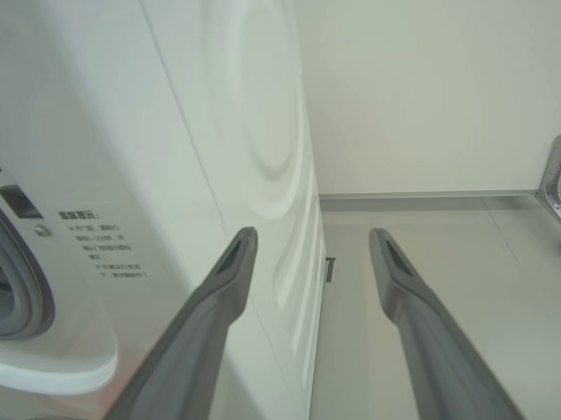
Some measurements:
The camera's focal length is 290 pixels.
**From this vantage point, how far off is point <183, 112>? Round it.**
17 centimeters.

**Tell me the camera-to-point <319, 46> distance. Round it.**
65 centimeters.

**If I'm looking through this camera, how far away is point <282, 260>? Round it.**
35 centimeters.

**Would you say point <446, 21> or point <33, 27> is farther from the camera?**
Point <446, 21>.

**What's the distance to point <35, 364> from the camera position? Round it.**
33 centimeters.

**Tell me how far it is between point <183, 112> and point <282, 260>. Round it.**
23 centimeters.

